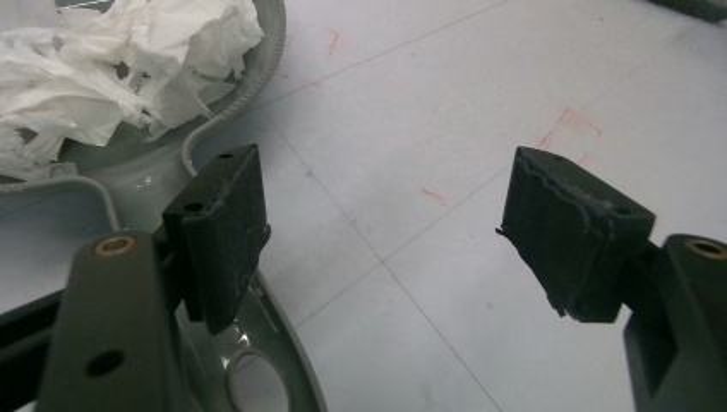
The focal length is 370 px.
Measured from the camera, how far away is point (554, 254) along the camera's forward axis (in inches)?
3.50

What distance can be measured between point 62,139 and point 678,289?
0.190 m

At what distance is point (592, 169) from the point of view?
0.198m

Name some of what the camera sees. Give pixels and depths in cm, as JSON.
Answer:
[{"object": "dustpan", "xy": [162, 175], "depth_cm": 14.8}]

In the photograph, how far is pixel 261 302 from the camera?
0.419 ft

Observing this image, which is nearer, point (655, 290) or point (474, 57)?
point (655, 290)

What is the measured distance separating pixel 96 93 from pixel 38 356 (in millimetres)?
102

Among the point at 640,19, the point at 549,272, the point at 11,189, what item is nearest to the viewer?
the point at 549,272

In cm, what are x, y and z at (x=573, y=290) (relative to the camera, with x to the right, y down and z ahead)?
(4.7, 1.9, 8.3)

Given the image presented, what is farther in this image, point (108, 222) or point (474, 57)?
point (474, 57)

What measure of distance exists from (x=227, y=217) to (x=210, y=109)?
0.095m

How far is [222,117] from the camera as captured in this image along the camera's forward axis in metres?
0.158

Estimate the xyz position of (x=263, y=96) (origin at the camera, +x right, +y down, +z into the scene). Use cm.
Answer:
(-4.8, -5.2, 17.6)

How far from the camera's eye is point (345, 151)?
0.563ft

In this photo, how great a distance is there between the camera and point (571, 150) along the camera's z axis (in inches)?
7.92

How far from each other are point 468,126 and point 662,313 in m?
0.141

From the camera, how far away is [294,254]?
0.145m

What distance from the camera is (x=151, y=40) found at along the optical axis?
13.2cm
